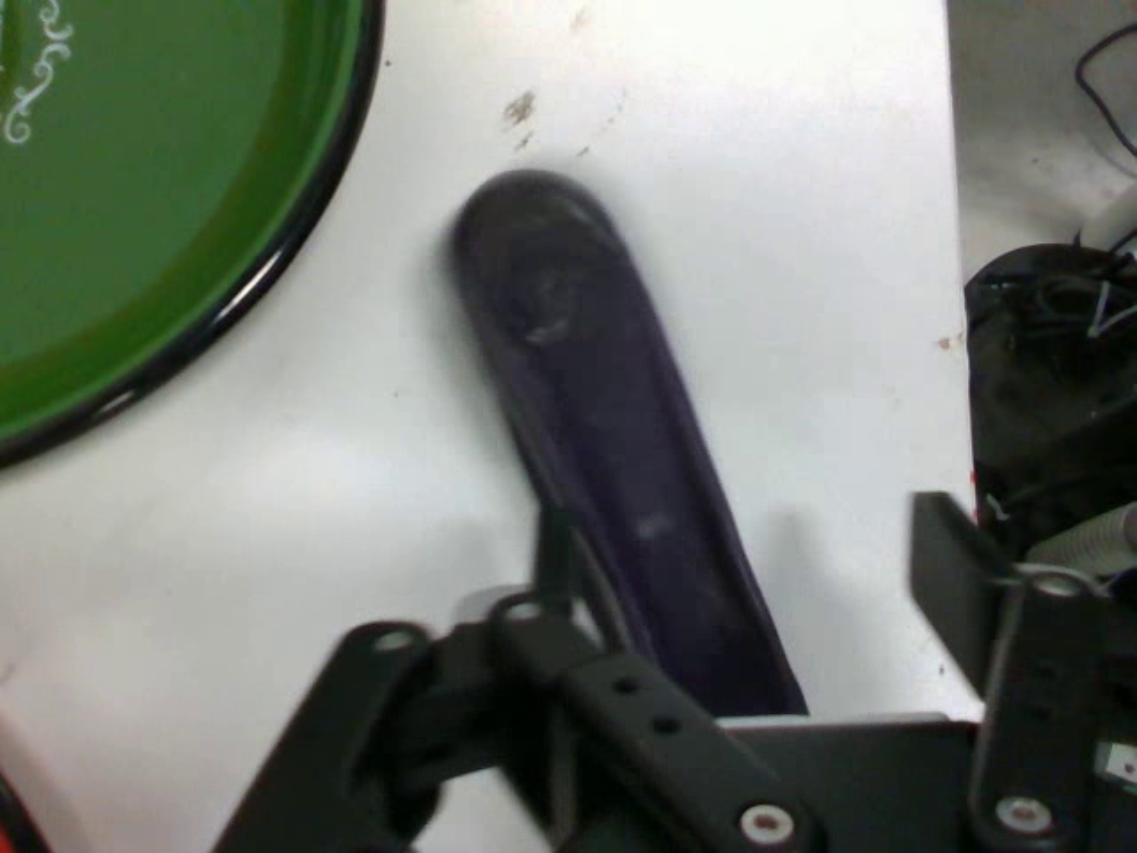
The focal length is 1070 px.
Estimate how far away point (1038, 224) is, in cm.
87.5
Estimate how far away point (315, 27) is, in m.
0.24
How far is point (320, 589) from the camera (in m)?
0.24
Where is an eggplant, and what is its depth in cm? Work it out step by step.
Pixel: (603, 429)
Edges: (536, 489), (699, 425)
Size in pixels = √((699 - 536)² + (489 - 425)²) = 175 px
Actual size ≈ 3.9 cm
Depth = focal length × actual size / size in pixels = 1070 × 3.9 / 175 = 23.8 cm
